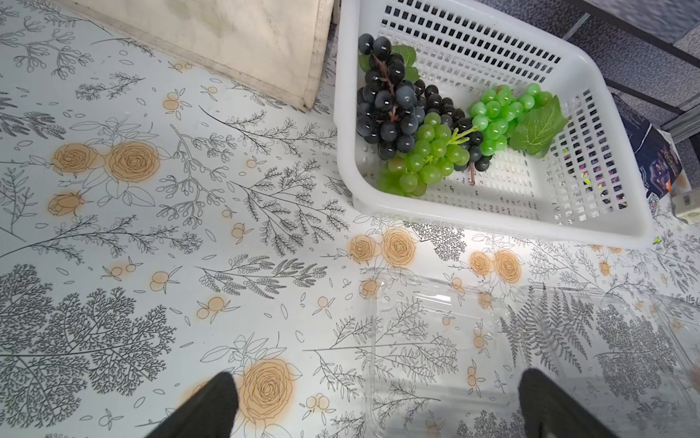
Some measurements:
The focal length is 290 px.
How far is the spot at pixel (x=564, y=361) from where the picture was taken?
a. 50.5 inches
b. 12.6 inches
c. 25.2 inches
d. 6.3 inches
Answer: b.
Less than 6 inches between the lens and the spot at pixel (x=457, y=140)?
a. Yes
b. No
Answer: b.
The spot at pixel (x=46, y=2) is how far from the camera?
a. 12.0 inches
b. 21.5 inches
Answer: a.
